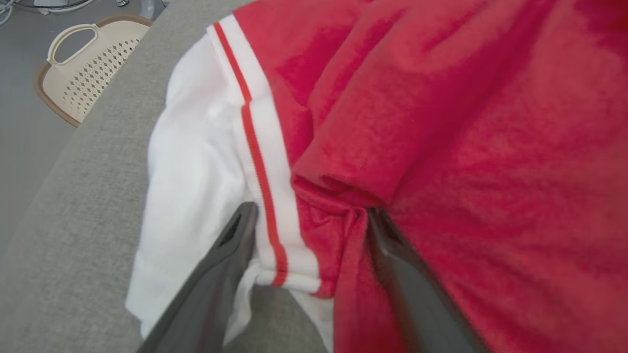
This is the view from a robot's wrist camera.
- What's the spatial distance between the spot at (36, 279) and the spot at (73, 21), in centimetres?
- About 104.3 centimeters.
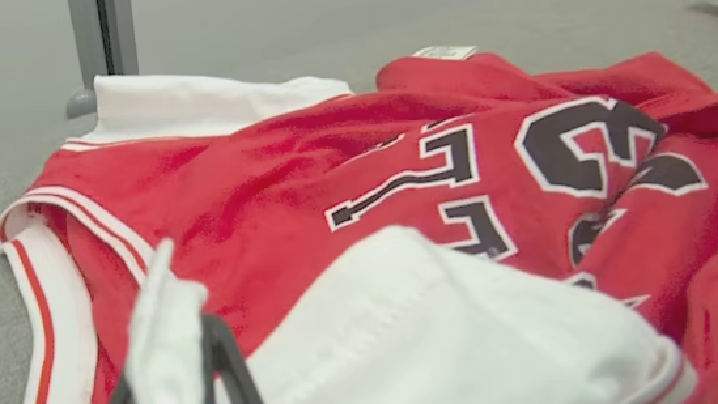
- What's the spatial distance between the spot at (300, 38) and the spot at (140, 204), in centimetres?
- About 61.6 centimeters.
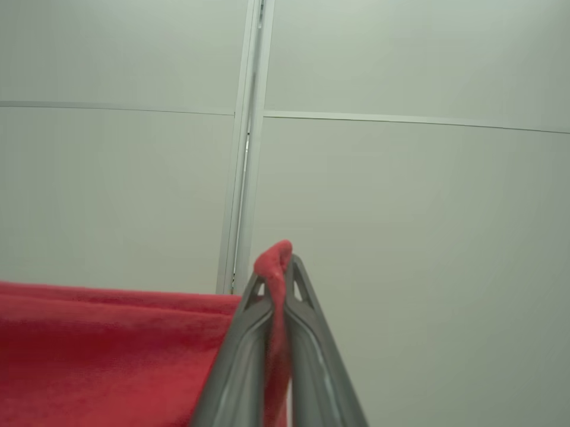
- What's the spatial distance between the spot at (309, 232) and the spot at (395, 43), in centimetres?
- About 54.8 centimeters.
